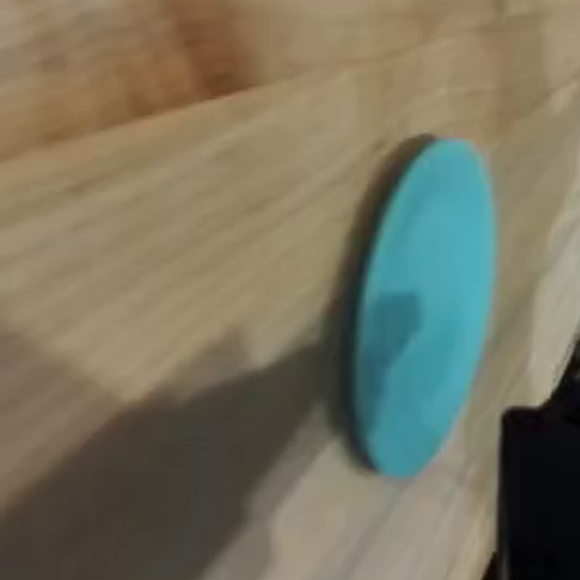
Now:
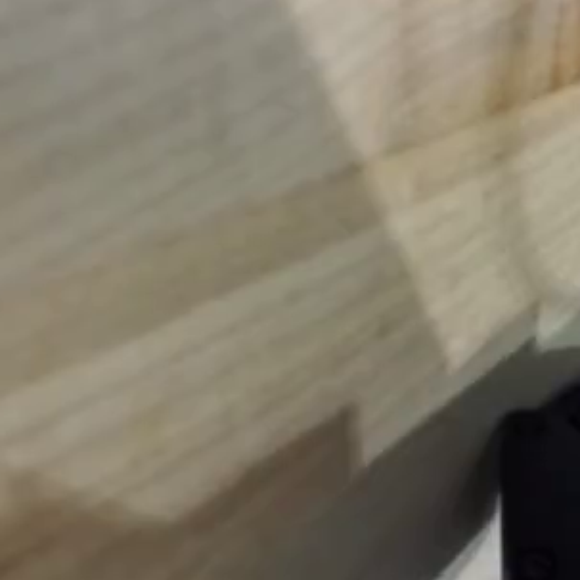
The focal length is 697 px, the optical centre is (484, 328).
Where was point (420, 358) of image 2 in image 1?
[36, 410]
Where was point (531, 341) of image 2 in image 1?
[225, 374]
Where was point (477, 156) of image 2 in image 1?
[39, 188]
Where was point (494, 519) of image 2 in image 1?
[251, 568]
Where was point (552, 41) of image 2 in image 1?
[114, 66]
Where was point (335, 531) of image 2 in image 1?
out of view
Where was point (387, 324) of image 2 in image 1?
out of view
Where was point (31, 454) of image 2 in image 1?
out of view
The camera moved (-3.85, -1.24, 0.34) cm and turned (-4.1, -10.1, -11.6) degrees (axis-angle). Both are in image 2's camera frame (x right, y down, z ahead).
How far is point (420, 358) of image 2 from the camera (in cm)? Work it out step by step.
Match in image 1: (36, 410)
Lens distortion: small
Corrected for the turn = (36, 410) rotated by (4.1, 10.1, 11.6) degrees = (192, 283)
Parallax in x = 192 − 420 = -228 px
Pixels from centre = 192 − 484 = -292 px
Depth = (focal length × move right − pixels from centre × move ahead) / parallax = (697 × (-3.85) − (-292) × 0.34) / (-228) = (-2683.45 − (-99.28)) / (-228) = -2584.17 / (-228) = 11.3 cm
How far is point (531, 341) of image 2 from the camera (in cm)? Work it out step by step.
Match in image 1: (225, 374)
Lens distortion: small
Corrected for the turn = (225, 374) rotated by (4.1, 10.1, 11.6) degrees = (358, 285)
Parallax in x = 358 − 531 = -173 px
Pixels from centre = 358 − 484 = -126 px
Depth = (focal length × move right − pixels from centre × move ahead) / parallax = (697 × (-3.85) − (-126) × 0.34) / (-173) = (-2683.45 − (-42.84)) / (-173) = -2640.61 / (-173) = 15.3 cm
